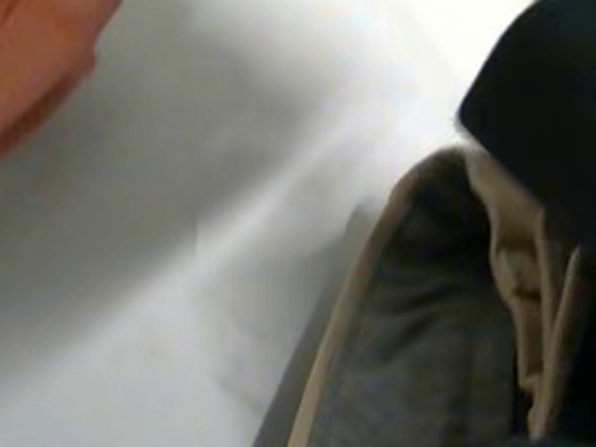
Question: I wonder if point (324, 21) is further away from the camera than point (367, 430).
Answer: Yes

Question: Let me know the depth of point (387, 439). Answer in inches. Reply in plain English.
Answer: Point (387, 439) appears at a camera distance of 7.2 inches.

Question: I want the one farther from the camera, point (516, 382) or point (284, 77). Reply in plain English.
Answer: Of point (516, 382) and point (284, 77), the one sitting further away is point (284, 77).

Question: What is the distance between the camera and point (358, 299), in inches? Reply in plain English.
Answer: The estimated depth of point (358, 299) from the camera is 8.2 inches.

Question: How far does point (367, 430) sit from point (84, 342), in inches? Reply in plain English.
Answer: A straight line from point (84, 342) to point (367, 430) would be 2.3 inches long.

